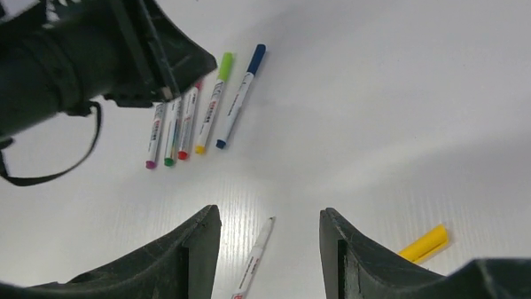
Input: To get to the yellow cap seen at [433, 241] in this view, which way must the lime green cap seen at [226, 64] slide, left or right? Answer in JSON.
Output: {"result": "right"}
Input: Down or up in the picture: which way must the yellow cap seen at [433, 241] go to end up at the lime green cap seen at [226, 64]? Answer in JSON.
Output: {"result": "up"}
